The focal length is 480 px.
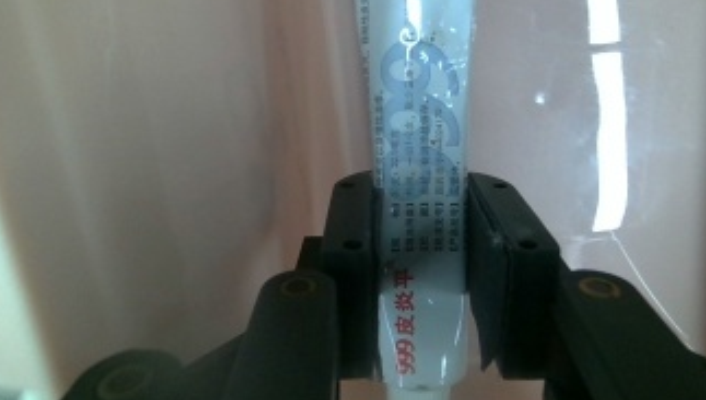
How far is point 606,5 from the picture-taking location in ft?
0.479

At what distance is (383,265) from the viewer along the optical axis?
0.320ft

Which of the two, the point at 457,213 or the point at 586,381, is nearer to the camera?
the point at 586,381

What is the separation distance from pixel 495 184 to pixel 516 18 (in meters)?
0.079

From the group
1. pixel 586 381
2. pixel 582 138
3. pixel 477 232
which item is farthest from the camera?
pixel 582 138

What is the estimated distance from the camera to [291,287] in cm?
7.5

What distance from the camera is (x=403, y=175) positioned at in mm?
92

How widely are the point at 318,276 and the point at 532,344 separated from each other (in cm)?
3.7

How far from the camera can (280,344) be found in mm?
62

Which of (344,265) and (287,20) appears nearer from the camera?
(344,265)

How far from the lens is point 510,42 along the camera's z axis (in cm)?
15.6

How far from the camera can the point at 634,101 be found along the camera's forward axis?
5.97 inches

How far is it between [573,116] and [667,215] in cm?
4.8

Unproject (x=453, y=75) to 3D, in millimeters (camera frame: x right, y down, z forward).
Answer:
(19, -23, 87)

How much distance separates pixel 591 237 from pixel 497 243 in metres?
0.108

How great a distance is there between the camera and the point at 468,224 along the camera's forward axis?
9.6 cm

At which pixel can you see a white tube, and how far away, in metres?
(418,140), 0.090 metres

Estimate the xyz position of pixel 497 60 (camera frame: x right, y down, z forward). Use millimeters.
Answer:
(50, -48, 159)
